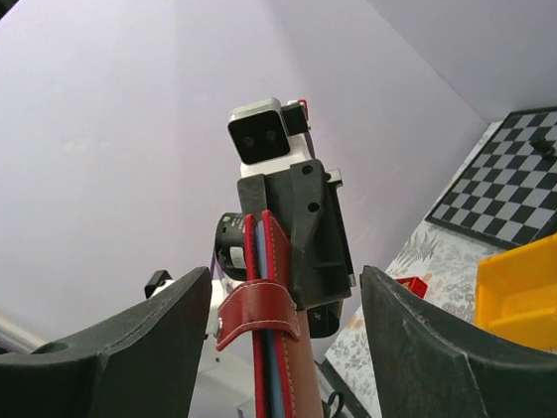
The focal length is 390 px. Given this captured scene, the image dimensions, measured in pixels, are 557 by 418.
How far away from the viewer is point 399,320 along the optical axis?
0.097m

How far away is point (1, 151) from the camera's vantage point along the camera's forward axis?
779mm

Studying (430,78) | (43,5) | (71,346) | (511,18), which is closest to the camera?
(71,346)

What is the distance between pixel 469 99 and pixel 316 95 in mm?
392

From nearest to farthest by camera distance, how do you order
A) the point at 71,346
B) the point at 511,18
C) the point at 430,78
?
the point at 71,346
the point at 511,18
the point at 430,78

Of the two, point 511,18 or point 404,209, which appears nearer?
point 511,18

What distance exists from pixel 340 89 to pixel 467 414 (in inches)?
35.82

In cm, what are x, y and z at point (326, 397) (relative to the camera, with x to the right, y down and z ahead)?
(9.9, 39.1, 78.8)

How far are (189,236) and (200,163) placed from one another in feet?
0.532

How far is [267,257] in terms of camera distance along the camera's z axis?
18.3 centimetres

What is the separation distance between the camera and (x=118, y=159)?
2.698ft

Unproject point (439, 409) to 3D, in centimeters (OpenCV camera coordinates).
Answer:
(3.1, 3.8, 7.1)

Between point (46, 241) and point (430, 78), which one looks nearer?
point (46, 241)

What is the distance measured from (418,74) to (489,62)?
168 millimetres

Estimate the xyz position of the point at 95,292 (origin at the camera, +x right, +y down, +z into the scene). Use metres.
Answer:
(-0.387, 0.177, 0.826)

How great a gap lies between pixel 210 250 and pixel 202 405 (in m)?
0.357

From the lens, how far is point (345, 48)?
2.956 feet

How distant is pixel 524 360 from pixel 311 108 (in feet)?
2.877

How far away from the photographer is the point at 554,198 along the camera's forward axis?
1.988ft

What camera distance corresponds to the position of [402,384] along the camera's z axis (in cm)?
9.5

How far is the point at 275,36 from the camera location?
870 millimetres

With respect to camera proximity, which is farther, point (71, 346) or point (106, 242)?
point (106, 242)

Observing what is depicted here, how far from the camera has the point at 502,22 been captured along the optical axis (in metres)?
0.711
